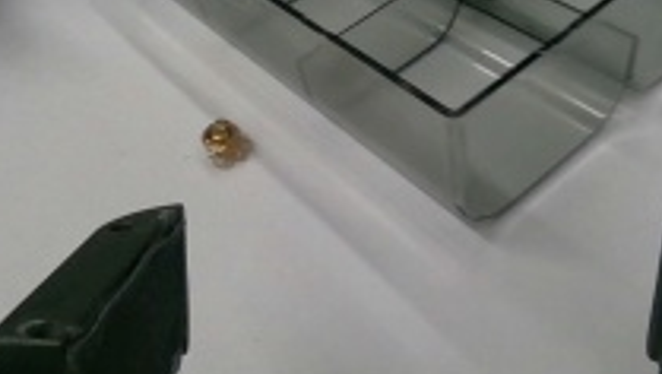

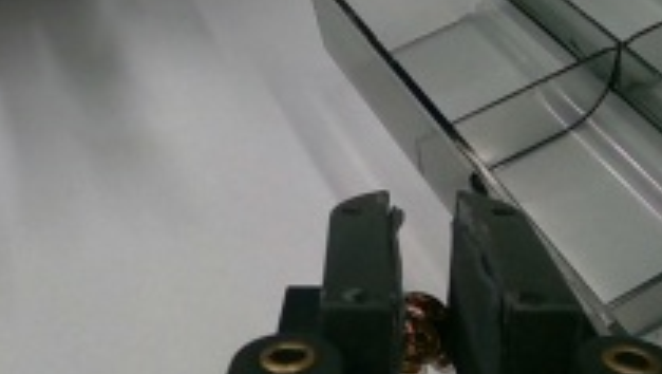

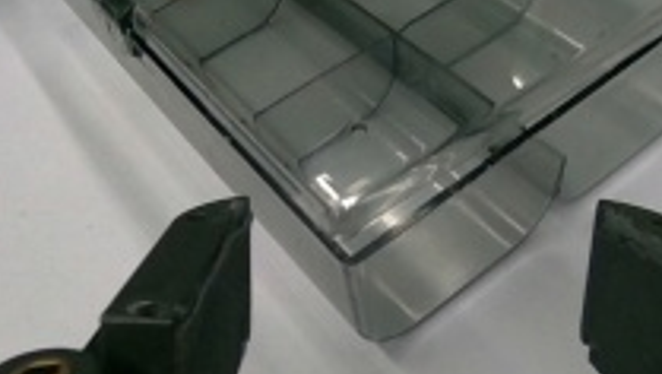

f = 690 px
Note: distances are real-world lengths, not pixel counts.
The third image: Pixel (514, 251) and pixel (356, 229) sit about 0.063 meters from each other.
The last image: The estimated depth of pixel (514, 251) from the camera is 0.172 meters.
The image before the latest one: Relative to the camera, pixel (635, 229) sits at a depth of 0.171 meters.
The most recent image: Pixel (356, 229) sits 0.126 meters from the camera.
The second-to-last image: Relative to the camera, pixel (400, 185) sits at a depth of 0.194 meters.
